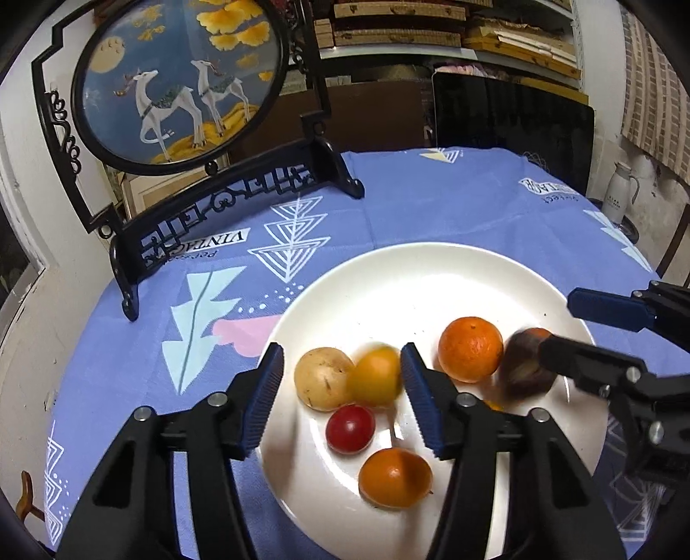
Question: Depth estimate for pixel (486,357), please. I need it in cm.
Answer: 14.2

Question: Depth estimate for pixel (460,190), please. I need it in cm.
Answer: 36.6

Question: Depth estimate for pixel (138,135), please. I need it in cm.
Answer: 21.9

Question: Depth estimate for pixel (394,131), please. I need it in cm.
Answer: 94.3

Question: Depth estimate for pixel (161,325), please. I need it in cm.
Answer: 25.1

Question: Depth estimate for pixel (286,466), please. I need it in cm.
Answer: 12.5

